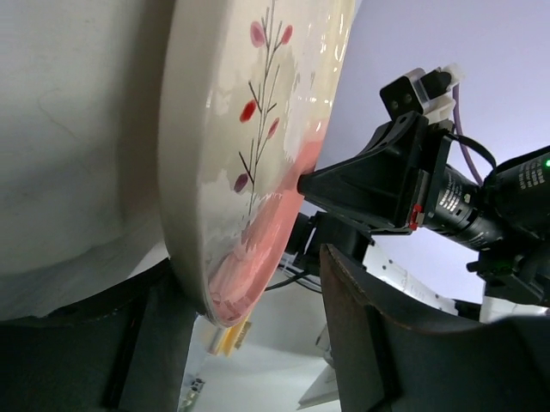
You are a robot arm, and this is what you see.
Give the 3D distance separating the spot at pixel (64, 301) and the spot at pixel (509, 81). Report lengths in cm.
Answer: ~72.1cm
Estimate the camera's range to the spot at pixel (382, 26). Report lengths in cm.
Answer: ~59.2cm
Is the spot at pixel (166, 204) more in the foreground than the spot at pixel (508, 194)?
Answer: yep
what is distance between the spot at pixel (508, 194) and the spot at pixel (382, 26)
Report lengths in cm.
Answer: ~45.5cm
